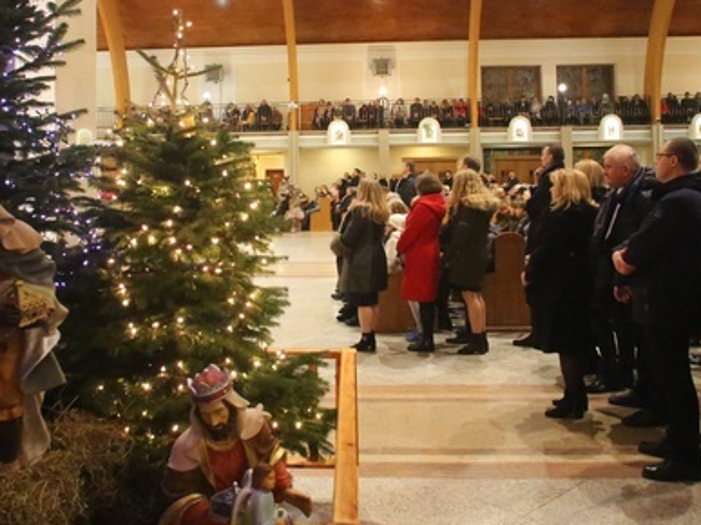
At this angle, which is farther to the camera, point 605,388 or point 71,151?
point 605,388

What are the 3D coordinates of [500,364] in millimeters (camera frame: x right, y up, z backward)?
(1181, -816, -6239)

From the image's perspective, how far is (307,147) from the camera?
23.7 metres

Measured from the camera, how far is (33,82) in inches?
99.5

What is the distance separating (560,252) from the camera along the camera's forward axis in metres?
4.79

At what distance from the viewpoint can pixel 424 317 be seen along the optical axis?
6660 millimetres

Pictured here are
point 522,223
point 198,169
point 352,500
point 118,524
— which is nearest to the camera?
point 352,500

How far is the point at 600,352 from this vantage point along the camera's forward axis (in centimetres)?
588

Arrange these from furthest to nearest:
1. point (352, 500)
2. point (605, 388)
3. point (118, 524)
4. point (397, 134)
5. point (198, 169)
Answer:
1. point (397, 134)
2. point (605, 388)
3. point (198, 169)
4. point (118, 524)
5. point (352, 500)

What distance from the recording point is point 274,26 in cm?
2205

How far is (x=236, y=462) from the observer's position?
7.04 feet

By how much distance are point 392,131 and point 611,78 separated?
717 centimetres

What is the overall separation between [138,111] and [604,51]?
23.6 metres

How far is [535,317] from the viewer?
520cm

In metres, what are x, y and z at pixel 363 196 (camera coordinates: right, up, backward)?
(0.09, 0.57, -6.43)

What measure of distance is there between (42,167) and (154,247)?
50 cm

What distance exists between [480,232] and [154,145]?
12.8 ft

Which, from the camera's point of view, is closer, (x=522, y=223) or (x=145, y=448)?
(x=145, y=448)

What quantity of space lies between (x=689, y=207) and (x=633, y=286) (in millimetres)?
526

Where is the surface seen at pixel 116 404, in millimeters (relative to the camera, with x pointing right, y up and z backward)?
(-865, -526, -2682)

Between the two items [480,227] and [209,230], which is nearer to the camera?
[209,230]

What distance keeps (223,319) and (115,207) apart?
24.0 inches

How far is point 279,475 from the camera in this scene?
2.13m
